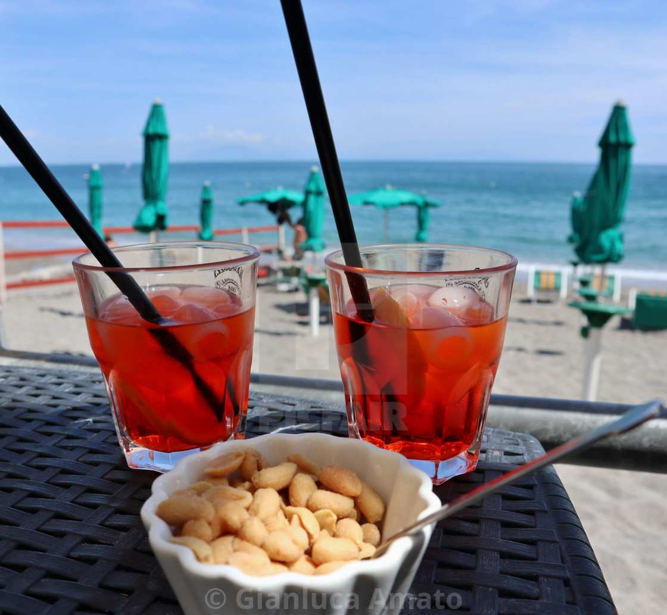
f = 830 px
Depth to the glass of red cocktail at x=421, y=348, please.
About 32.9 centimetres.
The glass of red cocktail at x=421, y=348 — real length?
Maybe 9.6 centimetres.
How long is the pile of peanuts at its longest point?
About 8.1 centimetres.
